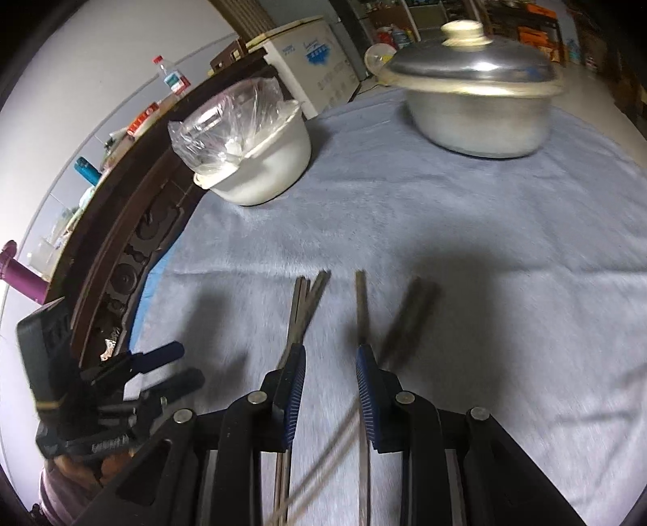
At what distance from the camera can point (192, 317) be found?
10.98 inches

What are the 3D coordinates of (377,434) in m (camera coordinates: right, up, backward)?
(0.016, -0.048, -0.068)

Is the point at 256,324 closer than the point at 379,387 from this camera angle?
No

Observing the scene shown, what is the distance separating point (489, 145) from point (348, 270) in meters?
0.189

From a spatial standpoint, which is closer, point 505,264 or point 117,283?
point 505,264

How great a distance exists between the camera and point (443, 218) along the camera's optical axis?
0.191 metres

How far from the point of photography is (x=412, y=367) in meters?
0.151

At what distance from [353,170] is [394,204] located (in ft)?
0.278

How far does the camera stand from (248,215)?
0.324m

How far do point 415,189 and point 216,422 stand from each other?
238 millimetres

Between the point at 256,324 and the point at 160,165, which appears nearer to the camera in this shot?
the point at 256,324

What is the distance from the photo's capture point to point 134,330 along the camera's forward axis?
0.345m

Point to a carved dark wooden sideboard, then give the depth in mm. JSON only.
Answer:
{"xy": [134, 243], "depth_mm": 354}

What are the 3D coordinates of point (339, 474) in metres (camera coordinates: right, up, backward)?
(0.008, -0.131, -0.136)

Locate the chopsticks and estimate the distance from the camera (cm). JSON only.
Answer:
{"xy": [301, 313], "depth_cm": 20.9}

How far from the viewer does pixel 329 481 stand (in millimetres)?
135

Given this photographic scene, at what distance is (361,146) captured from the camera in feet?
0.951

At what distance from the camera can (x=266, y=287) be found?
244mm

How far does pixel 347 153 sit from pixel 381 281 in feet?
0.652
